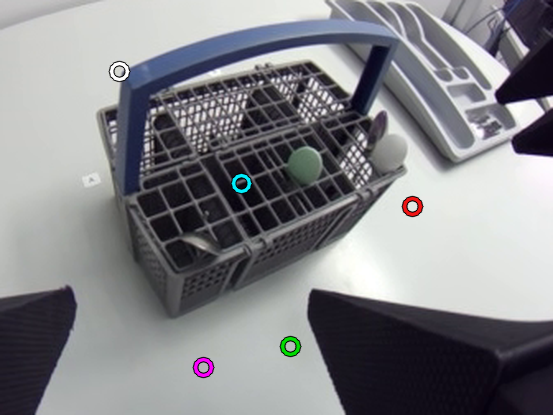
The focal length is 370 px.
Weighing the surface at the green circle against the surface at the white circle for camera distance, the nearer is the surface at the green circle.
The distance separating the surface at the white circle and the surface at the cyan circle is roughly 31.0cm.
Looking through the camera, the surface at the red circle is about 45.6cm away.
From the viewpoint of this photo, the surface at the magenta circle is 29.4cm away.
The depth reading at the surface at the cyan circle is 25.4cm.
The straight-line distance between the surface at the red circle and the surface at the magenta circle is 31.5cm.
